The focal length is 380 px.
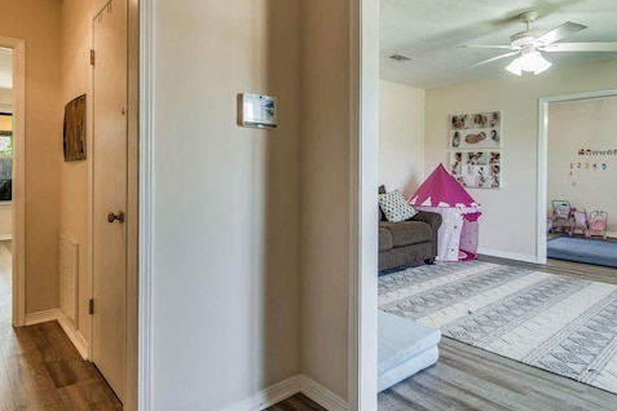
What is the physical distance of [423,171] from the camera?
623 cm

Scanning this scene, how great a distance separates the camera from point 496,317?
10.4 feet

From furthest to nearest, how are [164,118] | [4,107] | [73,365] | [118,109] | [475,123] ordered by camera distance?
[4,107] > [475,123] > [73,365] > [118,109] > [164,118]

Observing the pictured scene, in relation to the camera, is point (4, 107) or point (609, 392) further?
point (4, 107)

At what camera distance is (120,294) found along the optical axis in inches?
77.5

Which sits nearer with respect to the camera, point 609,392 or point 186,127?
point 186,127

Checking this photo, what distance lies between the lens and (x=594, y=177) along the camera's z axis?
7.01 metres

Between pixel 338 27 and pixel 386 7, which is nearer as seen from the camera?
pixel 338 27

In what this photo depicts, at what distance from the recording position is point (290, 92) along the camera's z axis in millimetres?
2035

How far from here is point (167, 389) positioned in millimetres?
1718

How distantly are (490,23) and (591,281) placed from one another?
3023mm

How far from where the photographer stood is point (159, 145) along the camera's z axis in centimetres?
161

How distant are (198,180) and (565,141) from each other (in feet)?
25.9

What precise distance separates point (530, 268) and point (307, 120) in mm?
4087

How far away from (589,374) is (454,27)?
2.90 m

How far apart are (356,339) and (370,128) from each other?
991 millimetres

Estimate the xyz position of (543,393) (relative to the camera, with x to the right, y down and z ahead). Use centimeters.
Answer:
(127, 101, 211)

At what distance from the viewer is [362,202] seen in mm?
1796

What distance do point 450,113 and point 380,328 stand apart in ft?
14.3

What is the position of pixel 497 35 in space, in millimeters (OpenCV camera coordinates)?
(1885, -1699, 3661)

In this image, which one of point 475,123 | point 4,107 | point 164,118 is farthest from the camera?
point 4,107

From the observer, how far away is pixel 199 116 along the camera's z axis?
5.67ft

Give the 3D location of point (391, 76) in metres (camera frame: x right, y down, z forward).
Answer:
(1.18, -1.84, 5.32)
